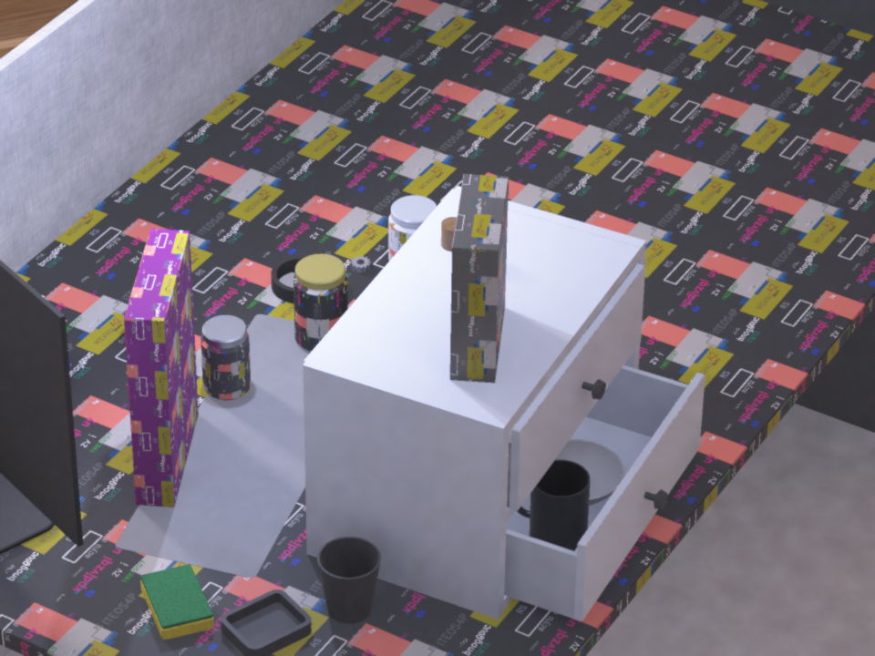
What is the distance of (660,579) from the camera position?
5456 millimetres

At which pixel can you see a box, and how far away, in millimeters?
(478,278), 3923 millimeters

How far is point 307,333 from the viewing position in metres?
4.58

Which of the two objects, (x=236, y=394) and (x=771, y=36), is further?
(x=771, y=36)

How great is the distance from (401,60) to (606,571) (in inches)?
53.53

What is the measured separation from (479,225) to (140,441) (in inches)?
24.55

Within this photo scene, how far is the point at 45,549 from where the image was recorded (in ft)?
13.94

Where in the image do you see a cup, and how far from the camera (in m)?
[349, 578], 4.074 m

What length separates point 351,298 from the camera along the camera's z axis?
4.71 meters

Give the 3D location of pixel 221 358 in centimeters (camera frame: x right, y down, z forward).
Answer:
(-30.7, 4.4, 445.6)

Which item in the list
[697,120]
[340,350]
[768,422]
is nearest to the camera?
[340,350]

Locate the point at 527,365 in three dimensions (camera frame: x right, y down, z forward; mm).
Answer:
(116, 49, 4052)

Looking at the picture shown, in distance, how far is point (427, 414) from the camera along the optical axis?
3995mm

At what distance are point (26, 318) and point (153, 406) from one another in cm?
36.4

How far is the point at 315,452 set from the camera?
4.13 meters

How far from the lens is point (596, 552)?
408.7cm

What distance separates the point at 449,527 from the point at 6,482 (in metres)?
0.67

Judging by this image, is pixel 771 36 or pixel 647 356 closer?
pixel 647 356

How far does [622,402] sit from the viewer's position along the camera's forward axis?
173.54 inches
